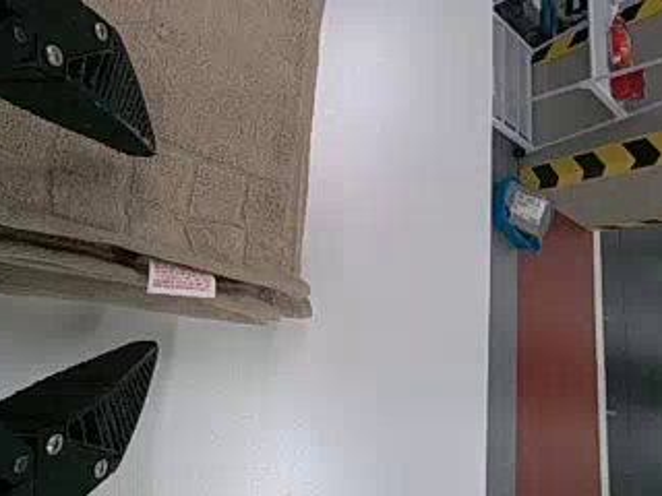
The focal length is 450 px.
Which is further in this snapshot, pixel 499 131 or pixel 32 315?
pixel 499 131

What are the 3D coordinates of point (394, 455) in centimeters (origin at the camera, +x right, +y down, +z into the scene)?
(4.1, 13.7, 29.5)

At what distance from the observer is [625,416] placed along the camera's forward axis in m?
2.691

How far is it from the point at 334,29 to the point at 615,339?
3051mm

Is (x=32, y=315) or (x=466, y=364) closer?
(x=32, y=315)

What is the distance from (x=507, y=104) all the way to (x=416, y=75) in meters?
1.854

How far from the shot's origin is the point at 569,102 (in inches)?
78.42

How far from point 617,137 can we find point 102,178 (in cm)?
209.2

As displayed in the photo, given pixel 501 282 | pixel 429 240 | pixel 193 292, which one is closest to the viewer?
pixel 193 292

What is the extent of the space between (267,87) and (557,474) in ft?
8.188

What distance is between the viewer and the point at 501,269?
2.020 m

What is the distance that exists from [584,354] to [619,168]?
1.137 m

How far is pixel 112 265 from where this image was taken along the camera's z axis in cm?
18.5

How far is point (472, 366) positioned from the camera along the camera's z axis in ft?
1.176

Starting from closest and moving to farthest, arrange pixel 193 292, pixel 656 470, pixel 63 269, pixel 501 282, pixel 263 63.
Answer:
pixel 63 269 < pixel 193 292 < pixel 263 63 < pixel 501 282 < pixel 656 470

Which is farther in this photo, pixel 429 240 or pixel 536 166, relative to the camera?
pixel 536 166

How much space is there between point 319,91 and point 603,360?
113.03 inches

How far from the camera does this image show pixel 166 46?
0.714ft

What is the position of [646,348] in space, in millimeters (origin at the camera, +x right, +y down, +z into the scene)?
(2149, 684, 3065)

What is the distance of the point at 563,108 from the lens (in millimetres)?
2008

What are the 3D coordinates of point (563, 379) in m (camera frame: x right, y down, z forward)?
(1.183, 0.668, 2.288)

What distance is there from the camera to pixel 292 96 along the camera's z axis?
0.857 feet

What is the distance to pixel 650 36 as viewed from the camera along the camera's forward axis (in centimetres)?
182.3
